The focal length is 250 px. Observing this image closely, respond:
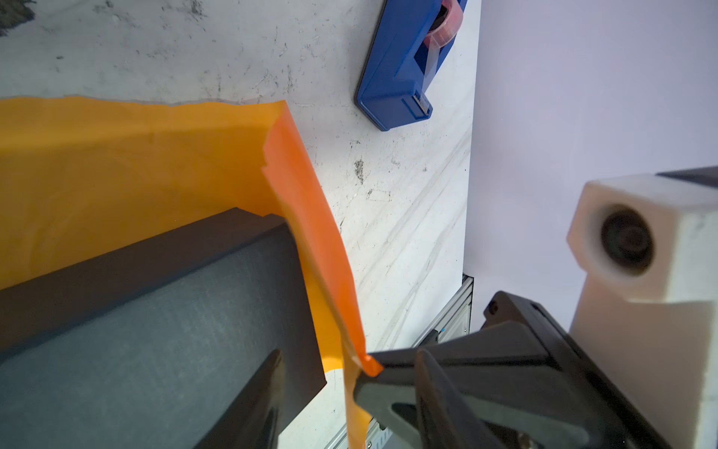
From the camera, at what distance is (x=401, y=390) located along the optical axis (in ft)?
0.325

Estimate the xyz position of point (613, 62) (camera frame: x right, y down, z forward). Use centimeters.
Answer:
(42.4, -24.1, 41.0)

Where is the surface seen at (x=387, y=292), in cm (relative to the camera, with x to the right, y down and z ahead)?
(5.3, 10.1, 38.4)

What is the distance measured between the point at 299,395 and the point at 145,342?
10.8 cm

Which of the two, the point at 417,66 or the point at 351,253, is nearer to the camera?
the point at 417,66

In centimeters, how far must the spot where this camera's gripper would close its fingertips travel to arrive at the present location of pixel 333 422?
31.5

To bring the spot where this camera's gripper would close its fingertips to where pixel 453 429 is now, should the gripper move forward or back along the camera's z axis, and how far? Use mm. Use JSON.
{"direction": "back", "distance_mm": 33}

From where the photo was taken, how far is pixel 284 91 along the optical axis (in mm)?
213

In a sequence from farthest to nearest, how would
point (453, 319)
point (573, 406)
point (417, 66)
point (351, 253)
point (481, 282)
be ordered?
point (481, 282), point (453, 319), point (351, 253), point (417, 66), point (573, 406)

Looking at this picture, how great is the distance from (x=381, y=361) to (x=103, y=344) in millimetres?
108

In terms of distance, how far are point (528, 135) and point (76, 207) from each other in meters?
0.629

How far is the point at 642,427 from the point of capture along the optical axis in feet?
0.288

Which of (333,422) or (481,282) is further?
(481,282)

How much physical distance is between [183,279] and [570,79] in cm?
62.3

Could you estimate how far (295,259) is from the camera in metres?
0.155

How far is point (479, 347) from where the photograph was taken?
109 mm

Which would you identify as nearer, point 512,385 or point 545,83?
point 512,385

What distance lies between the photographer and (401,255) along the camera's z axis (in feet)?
1.294

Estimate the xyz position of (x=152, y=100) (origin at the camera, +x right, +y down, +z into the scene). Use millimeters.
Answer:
(-121, -68, 153)

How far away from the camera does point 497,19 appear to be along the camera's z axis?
1.559 feet

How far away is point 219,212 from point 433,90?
34.5 cm

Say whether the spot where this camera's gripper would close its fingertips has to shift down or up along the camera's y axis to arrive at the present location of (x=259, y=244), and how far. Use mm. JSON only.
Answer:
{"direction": "up", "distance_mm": 39}

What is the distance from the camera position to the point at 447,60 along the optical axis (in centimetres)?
39.9

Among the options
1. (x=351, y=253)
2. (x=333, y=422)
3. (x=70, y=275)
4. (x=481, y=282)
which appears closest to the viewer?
(x=70, y=275)

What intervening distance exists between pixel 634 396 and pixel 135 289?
197 millimetres

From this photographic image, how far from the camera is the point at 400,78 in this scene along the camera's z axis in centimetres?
24.5

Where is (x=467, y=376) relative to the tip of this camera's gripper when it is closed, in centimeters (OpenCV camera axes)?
(4.5, 0.6, 0.4)
